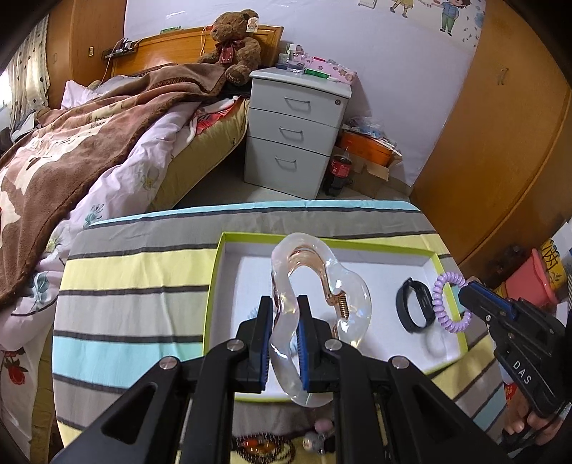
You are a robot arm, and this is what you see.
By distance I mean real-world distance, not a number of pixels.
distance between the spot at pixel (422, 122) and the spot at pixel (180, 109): 126.7 cm
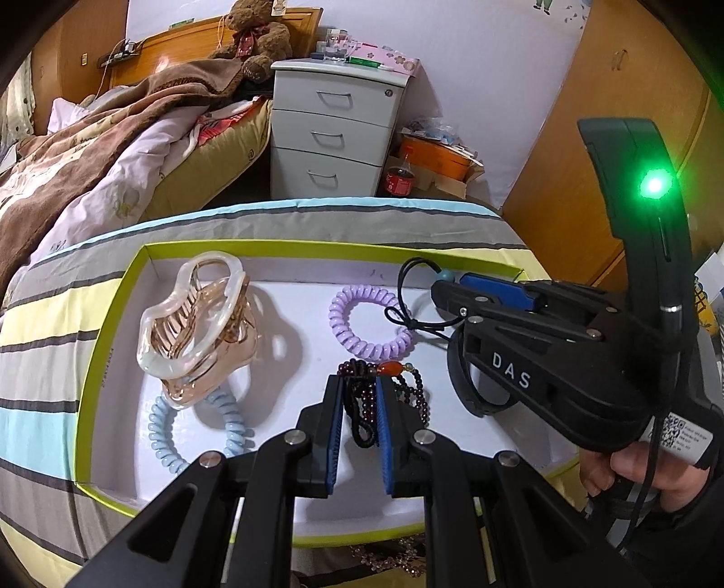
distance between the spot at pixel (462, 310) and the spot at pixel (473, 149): 126.4 cm
